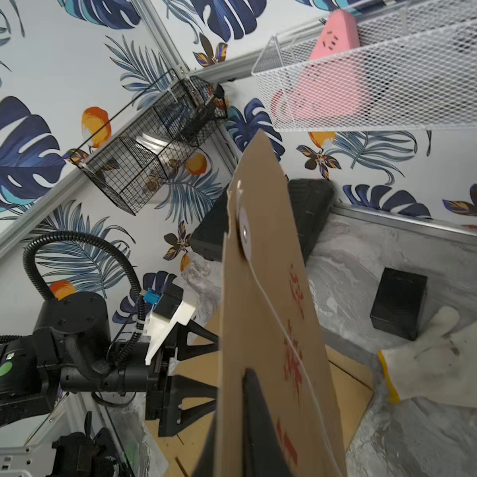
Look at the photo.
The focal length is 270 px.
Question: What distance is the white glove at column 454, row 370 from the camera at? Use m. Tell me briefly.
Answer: Somewhere near 0.408 metres.

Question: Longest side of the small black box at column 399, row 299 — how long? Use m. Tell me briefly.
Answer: It measures roughly 0.107 metres.

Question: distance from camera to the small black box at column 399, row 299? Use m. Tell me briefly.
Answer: I'd estimate 0.469 metres.

